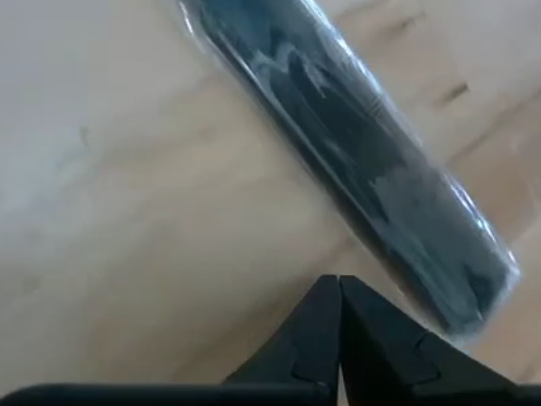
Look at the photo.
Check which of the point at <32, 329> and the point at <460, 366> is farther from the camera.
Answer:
point at <32, 329>
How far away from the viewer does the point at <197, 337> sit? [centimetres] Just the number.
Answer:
10.7
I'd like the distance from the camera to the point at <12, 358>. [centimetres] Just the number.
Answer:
9.4
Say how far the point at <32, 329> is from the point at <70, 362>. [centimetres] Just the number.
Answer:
1.1
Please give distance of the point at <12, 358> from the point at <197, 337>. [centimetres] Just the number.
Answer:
3.9
